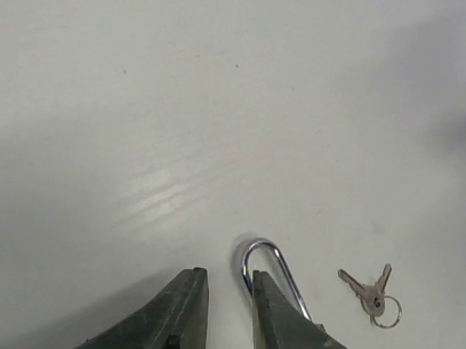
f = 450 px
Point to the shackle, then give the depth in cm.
(x=260, y=260), 19cm
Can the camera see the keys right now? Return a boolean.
true
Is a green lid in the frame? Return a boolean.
false
